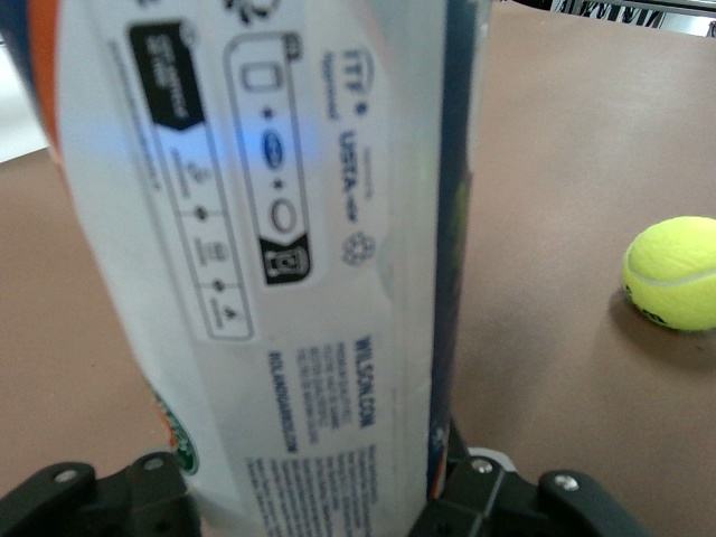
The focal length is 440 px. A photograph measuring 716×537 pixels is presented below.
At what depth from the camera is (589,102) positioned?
1.776 feet

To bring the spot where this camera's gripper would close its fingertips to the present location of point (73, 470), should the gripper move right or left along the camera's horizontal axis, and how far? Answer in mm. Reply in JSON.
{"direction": "left", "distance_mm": 60}

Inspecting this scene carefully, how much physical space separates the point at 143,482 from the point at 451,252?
0.09 meters

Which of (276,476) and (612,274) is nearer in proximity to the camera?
(276,476)

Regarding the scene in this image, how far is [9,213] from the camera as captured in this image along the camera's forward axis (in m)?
0.34

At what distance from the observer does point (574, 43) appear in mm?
743

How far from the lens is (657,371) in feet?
0.80

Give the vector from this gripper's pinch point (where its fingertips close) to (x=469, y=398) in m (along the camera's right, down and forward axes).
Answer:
(0.067, 0.004, 0.065)

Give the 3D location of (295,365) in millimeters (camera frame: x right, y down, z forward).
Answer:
(-10, 14, 67)

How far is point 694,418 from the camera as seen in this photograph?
22.4 centimetres

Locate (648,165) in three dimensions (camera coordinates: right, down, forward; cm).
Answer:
(28.4, -10.7, 42.5)

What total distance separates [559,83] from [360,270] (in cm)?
64.9

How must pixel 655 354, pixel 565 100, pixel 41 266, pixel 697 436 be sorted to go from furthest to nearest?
pixel 565 100, pixel 41 266, pixel 655 354, pixel 697 436

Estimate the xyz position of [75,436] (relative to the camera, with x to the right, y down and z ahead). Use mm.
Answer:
(-139, 79, 208)

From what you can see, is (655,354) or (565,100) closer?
(655,354)

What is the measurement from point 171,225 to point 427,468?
76mm

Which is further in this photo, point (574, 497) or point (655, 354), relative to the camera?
point (655, 354)

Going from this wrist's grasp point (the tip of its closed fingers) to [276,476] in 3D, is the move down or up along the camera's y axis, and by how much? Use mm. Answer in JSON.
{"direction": "up", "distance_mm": 24}

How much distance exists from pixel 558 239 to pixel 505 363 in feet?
0.44

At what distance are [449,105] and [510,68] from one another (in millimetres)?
670

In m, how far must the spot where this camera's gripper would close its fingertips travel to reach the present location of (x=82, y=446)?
0.13

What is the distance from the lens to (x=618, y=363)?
0.816 ft

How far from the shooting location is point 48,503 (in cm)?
9.5

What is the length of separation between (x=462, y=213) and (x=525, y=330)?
219 millimetres

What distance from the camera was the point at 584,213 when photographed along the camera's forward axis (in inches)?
14.18

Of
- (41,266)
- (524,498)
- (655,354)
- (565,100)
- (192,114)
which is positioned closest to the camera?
(192,114)

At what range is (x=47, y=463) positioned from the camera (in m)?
0.20
